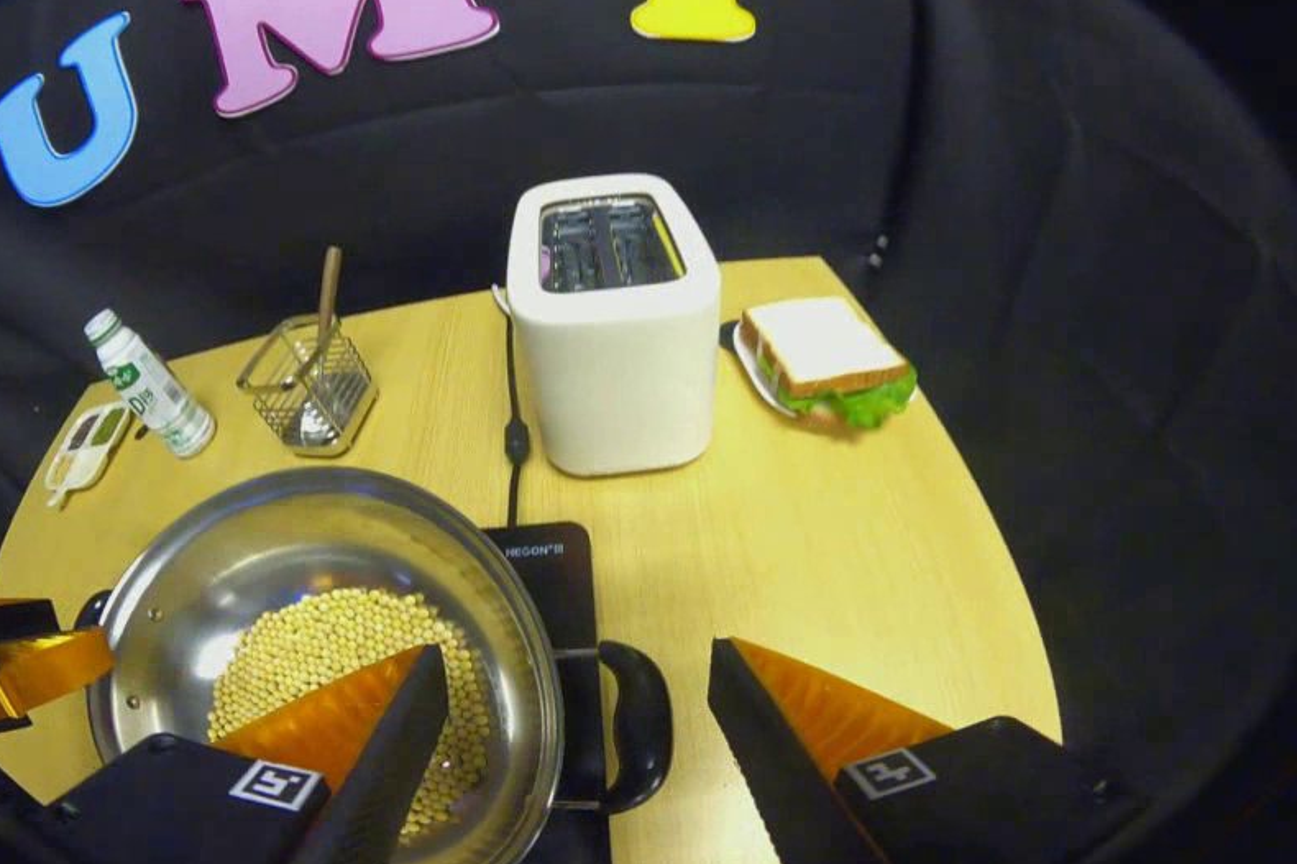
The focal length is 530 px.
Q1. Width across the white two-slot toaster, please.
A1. Just about 4.3 in.

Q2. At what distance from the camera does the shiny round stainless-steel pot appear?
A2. Depth: 9.4 in.

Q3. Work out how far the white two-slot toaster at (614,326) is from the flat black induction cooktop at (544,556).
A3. 5.9 in

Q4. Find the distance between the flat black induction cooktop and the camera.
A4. That's 11.6 in.

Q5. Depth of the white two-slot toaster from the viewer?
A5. About 10.4 in.

